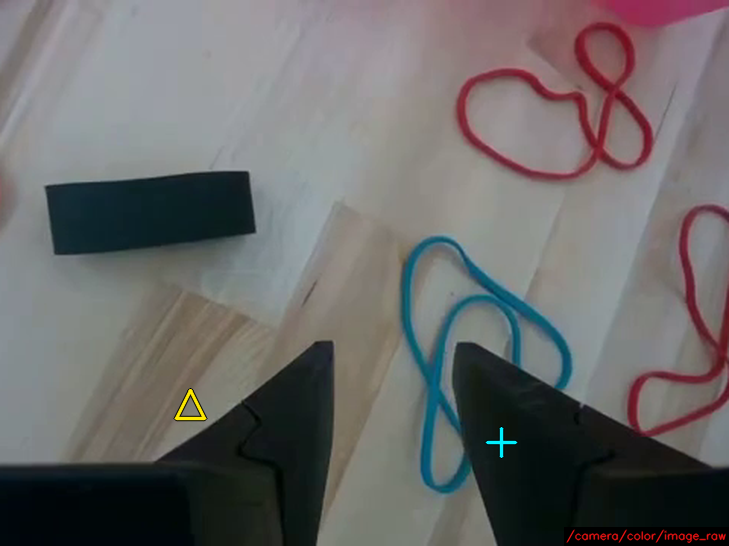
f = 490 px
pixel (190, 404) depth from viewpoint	15 centimeters
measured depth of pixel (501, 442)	8 centimeters
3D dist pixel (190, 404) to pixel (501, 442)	11 centimeters
